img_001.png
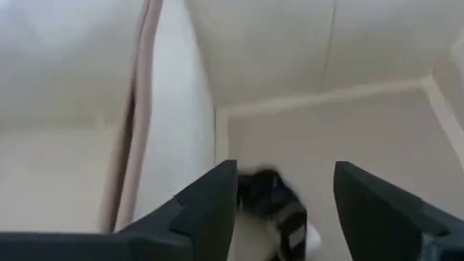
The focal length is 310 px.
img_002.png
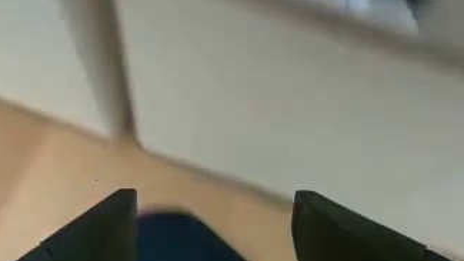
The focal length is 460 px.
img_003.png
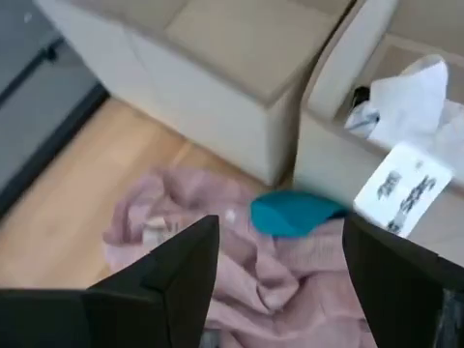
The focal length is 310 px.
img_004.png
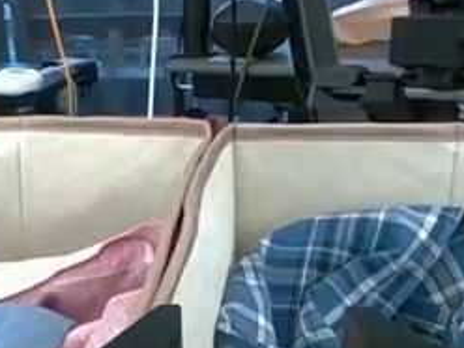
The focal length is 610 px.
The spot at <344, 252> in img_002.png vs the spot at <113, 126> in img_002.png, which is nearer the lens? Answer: spot at <344, 252> in img_002.png
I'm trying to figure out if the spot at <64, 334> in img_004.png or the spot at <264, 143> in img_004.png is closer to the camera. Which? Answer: spot at <64, 334> in img_004.png
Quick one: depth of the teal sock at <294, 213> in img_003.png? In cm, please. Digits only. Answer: 28.7
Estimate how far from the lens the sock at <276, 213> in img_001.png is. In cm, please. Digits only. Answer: 27.4
